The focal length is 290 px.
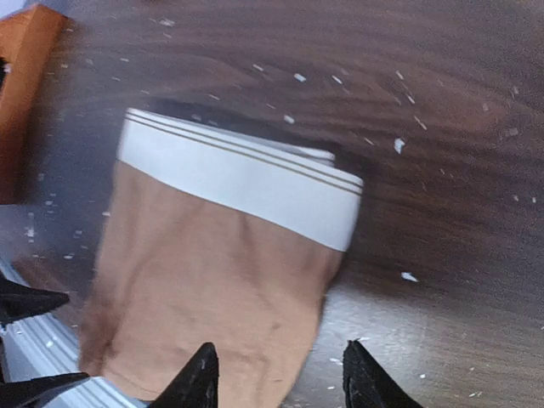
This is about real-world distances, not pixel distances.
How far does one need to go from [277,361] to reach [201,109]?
16.7 centimetres

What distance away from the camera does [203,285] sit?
0.166m

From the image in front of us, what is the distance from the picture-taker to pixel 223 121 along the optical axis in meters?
0.172

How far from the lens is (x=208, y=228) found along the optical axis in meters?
0.161

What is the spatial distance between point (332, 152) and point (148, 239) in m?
0.127

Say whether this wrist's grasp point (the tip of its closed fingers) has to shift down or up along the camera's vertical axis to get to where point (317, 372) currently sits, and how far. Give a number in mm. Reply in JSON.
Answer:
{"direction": "down", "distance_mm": 50}

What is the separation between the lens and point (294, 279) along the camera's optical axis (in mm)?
150

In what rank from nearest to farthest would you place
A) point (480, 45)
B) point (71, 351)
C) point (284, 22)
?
point (480, 45) → point (284, 22) → point (71, 351)

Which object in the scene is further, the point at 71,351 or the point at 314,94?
the point at 71,351

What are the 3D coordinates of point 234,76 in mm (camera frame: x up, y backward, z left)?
(80, -170, 26)

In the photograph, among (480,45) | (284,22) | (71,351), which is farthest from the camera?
(71,351)

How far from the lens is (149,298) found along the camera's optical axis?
0.176m

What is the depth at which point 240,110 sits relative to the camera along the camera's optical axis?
16.8cm

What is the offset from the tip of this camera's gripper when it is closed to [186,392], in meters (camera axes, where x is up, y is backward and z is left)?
(0.006, 0.031, 0.025)

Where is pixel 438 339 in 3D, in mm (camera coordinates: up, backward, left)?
(-77, -131, -90)

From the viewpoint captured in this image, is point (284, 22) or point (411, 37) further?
point (284, 22)

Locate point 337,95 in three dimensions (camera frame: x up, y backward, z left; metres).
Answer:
(0.058, -0.149, -0.034)

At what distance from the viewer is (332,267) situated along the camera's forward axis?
14.6 cm

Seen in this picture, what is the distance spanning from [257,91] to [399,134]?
86 millimetres

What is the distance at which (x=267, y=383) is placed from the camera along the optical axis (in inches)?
6.30

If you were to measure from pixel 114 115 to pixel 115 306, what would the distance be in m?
0.155

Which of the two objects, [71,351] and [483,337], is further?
[71,351]

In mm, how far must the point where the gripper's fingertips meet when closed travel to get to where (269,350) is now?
76

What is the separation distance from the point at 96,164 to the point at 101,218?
4.8cm

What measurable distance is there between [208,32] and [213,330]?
0.201 metres

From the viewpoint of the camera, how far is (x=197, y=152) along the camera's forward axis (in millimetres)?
151

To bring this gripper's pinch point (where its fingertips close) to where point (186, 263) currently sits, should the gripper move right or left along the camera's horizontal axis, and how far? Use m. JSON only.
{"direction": "left", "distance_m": 0.056}
